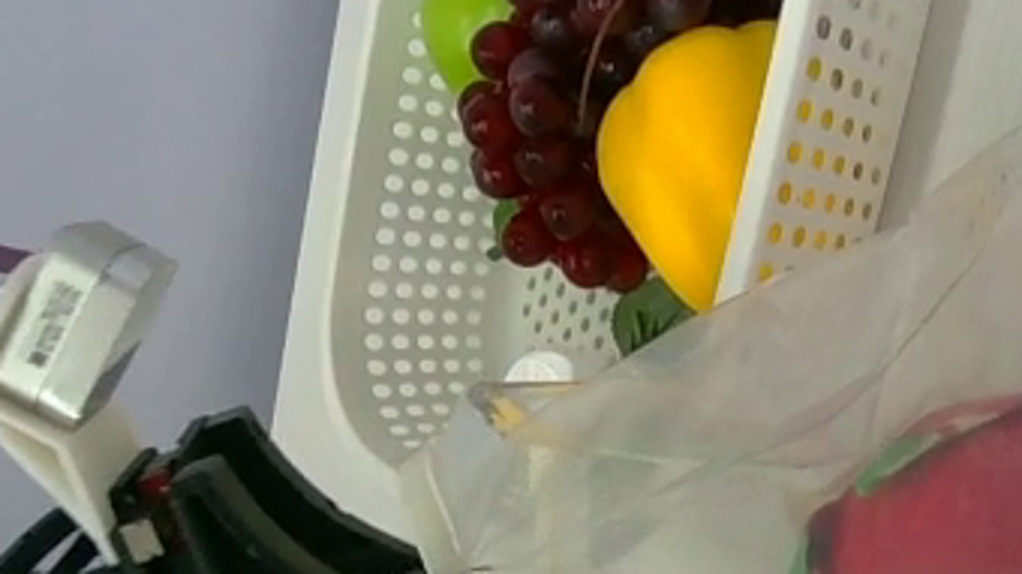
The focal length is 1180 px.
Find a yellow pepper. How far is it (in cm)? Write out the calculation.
Position in the image: (689, 136)
Endpoints: (648, 261), (698, 29)
Span in the image = sqrt((698 - 648)**2 + (261 - 29)**2) = 237 px
True span ~ 7.3 cm
Depth = focal length * true span / span in the image = 1180 * 7.3 / 237 = 36.3 cm
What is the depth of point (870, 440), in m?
0.297
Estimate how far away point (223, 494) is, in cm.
25.9
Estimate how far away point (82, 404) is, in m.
0.255
